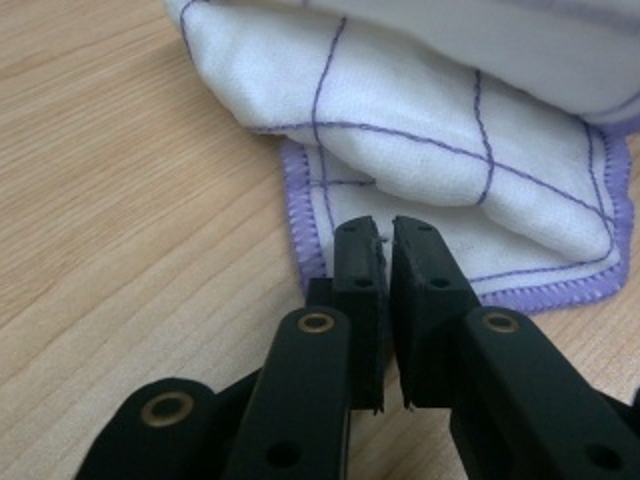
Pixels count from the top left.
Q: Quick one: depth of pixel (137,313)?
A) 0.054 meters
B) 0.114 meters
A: B
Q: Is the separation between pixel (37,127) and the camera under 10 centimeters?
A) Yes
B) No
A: B
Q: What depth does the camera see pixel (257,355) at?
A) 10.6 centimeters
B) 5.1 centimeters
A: A
